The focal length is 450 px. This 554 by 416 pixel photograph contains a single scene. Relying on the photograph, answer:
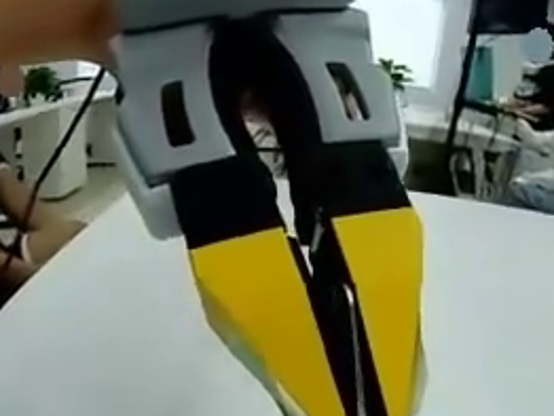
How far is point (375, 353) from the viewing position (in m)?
0.083

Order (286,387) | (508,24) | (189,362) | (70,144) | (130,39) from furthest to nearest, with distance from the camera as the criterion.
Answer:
(70,144), (508,24), (189,362), (130,39), (286,387)

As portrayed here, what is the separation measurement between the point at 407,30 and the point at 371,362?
448.7 centimetres

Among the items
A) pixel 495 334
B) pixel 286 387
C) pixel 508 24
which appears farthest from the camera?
pixel 508 24

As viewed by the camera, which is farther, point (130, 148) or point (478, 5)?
point (478, 5)

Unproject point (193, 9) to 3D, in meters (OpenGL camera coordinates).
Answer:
(-0.028, 0.062, -0.128)

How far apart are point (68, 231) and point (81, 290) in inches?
17.39

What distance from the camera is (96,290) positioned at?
39.4cm

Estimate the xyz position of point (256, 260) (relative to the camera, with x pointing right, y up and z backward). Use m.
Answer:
(-0.004, -0.010, -0.090)

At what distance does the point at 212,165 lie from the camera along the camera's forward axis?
103mm

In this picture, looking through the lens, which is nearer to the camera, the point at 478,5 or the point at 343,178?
the point at 343,178

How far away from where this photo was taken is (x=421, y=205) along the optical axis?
696 mm

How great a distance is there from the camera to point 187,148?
10.6cm

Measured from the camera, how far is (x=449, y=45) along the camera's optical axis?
3980mm

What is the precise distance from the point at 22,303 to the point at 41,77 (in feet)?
12.128

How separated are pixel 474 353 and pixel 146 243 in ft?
1.195

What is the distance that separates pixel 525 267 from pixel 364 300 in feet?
1.622

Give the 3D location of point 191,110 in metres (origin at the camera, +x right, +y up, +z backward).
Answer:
(-0.023, 0.026, -0.113)

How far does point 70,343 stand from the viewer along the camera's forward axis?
313mm

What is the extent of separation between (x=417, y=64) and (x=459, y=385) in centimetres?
426.9

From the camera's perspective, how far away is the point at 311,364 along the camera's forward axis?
0.265 feet

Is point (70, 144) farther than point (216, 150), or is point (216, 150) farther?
point (70, 144)

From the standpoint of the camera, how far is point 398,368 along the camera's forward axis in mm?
82
